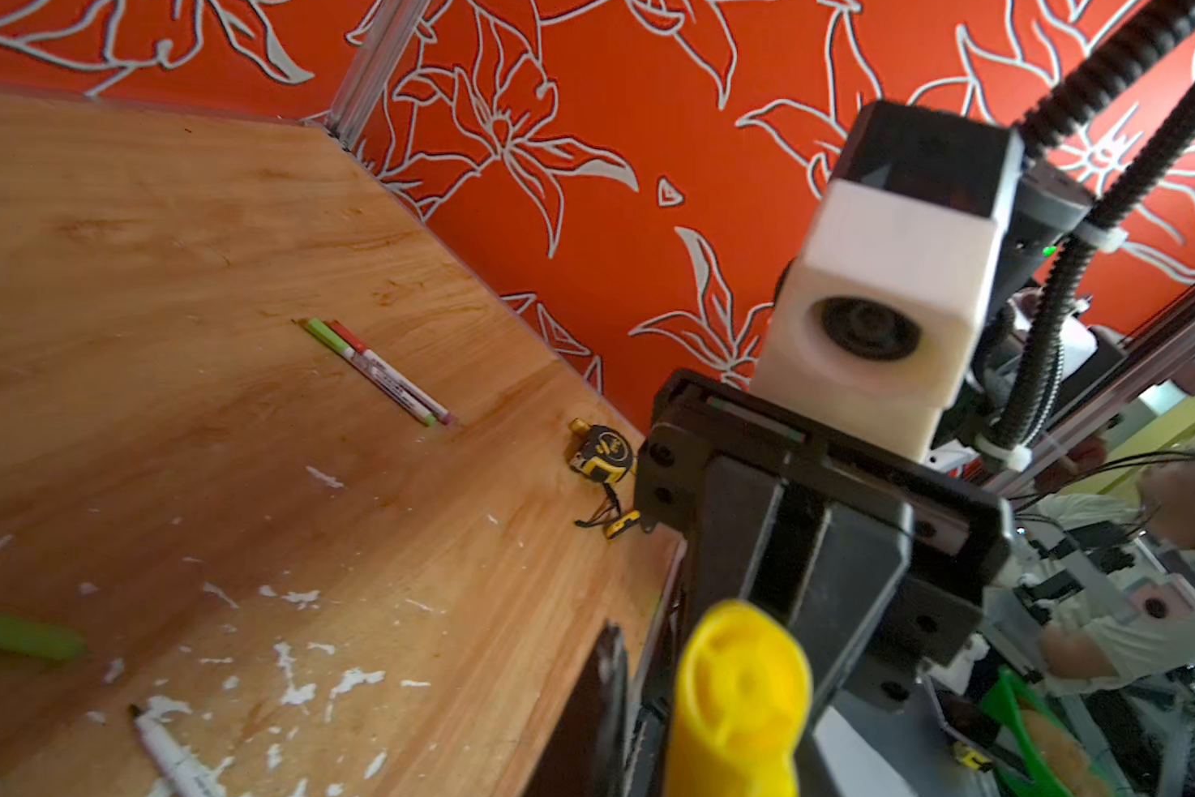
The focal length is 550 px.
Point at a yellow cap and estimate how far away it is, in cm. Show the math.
Location: (742, 684)
Edges: (674, 716), (802, 732)
Span in pixels = sqrt((802 - 674)^2 + (732 - 716)^2) = 129 px
Real span: about 1.5 cm
Distance = focal length * real span / span in pixels = 550 * 1.5 / 129 = 6.4 cm
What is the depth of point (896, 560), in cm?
12.7
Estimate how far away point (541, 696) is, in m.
0.41
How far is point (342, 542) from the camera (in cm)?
39.1
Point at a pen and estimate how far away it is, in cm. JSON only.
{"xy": [444, 417], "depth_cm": 53.5}
